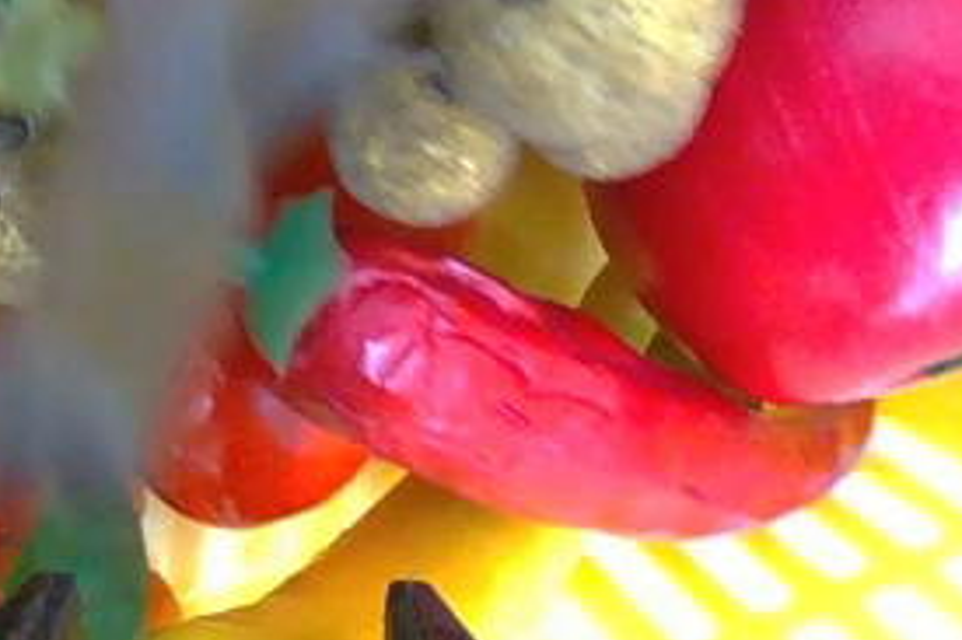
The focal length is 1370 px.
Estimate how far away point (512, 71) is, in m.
0.13
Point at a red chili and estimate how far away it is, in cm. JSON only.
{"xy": [498, 393], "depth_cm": 15.7}
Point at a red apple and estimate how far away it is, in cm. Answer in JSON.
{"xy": [935, 166], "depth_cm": 15.5}
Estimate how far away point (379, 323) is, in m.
0.15
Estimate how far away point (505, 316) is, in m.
0.16
